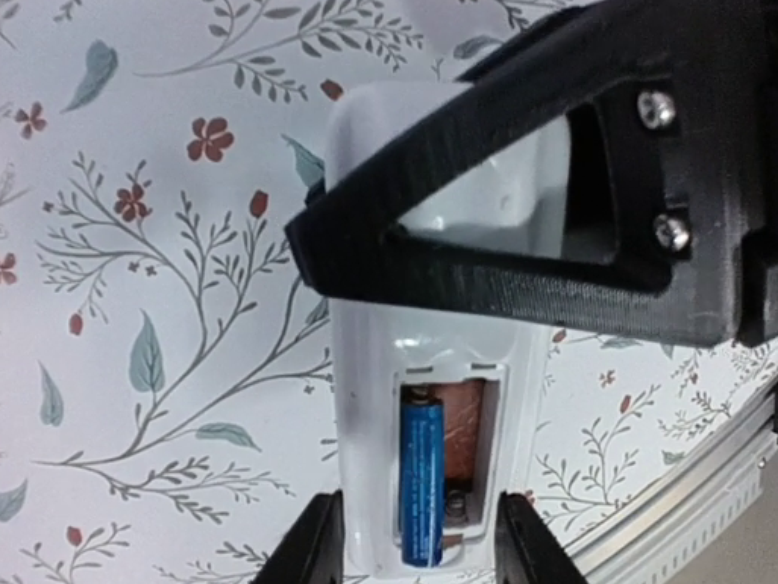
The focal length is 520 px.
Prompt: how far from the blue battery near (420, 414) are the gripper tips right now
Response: approximately 24 millimetres

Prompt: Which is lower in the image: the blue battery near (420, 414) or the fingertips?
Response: the fingertips

